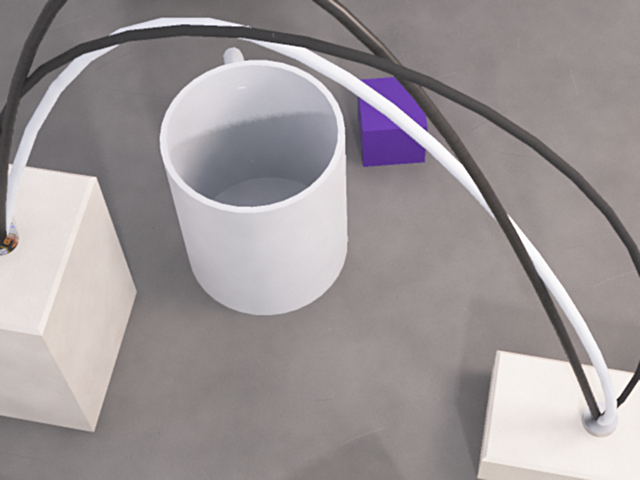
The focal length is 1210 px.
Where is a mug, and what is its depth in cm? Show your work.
Location: (256, 162)
Edges: (250, 60), (257, 314)
Span in the image = sqrt((257 - 250)^2 + (314 - 60)^2) = 254 px
Actual span: about 14.0 cm
Depth = focal length * actual span / span in the image = 1210 * 14.0 / 254 = 66.7 cm
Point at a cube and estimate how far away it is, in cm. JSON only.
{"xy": [386, 134], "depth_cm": 68.5}
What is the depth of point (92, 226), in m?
0.578
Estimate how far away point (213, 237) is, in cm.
60.2
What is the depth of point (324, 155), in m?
0.656
